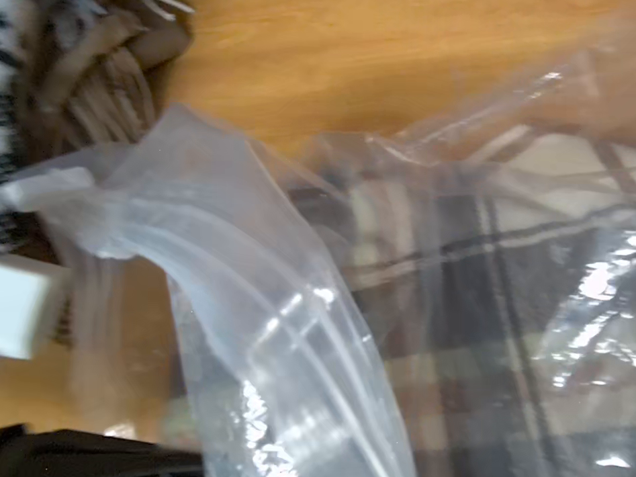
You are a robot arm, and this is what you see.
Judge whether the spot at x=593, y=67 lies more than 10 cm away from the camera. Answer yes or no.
yes
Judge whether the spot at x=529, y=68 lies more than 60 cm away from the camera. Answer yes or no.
no
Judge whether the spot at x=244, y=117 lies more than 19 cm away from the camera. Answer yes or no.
yes
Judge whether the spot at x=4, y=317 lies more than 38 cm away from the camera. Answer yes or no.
no
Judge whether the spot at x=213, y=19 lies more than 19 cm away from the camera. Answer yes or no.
yes
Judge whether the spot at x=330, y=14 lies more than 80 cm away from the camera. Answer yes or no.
no
